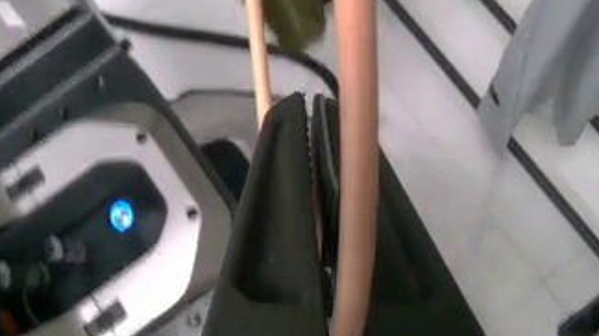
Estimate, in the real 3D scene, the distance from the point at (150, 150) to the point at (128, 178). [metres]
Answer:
0.025 metres
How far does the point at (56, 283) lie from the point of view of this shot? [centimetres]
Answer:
37.9 centimetres
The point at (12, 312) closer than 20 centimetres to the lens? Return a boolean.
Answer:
False
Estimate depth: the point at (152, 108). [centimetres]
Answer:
39.5 centimetres
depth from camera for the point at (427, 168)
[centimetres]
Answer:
107.1 centimetres
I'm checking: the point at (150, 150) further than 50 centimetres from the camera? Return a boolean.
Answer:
False
